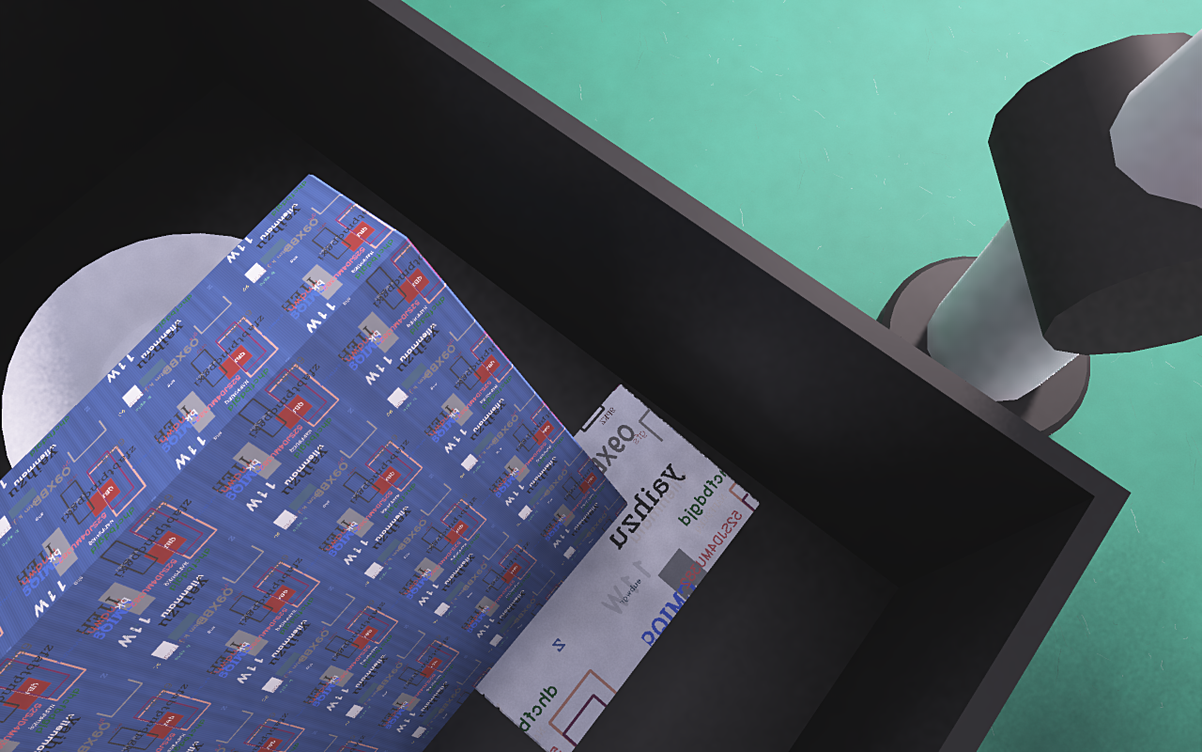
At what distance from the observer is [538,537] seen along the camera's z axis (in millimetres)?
377

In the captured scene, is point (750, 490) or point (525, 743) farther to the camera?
point (750, 490)

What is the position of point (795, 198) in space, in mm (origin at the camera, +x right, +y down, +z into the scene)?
(136, -124, 614)

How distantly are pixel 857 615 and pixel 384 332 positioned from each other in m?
0.356

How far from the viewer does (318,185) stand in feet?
0.915

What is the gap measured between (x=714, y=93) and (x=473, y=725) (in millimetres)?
459

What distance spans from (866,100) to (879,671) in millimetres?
417

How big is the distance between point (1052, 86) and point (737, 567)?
0.975 ft

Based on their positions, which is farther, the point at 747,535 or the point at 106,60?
the point at 106,60

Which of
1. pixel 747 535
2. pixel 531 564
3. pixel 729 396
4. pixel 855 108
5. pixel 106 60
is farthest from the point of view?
pixel 855 108

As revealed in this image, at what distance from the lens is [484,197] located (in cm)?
48.1

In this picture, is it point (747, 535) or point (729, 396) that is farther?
point (747, 535)

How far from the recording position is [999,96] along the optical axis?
64.8 centimetres

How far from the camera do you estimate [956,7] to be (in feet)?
2.231

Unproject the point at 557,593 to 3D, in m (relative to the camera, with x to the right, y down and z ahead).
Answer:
(-0.022, 0.109, 0.442)

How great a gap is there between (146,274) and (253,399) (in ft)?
0.929

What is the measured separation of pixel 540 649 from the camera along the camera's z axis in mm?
434

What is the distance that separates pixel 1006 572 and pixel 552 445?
0.185 metres

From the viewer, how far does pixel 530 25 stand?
671 millimetres

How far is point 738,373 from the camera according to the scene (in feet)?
1.423

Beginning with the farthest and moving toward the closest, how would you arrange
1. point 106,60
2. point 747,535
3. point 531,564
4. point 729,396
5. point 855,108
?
point 855,108 > point 106,60 > point 747,535 > point 729,396 > point 531,564

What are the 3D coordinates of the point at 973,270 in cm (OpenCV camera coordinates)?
(20.1, -5.7, 47.4)

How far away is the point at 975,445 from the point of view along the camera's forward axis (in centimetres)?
33.8
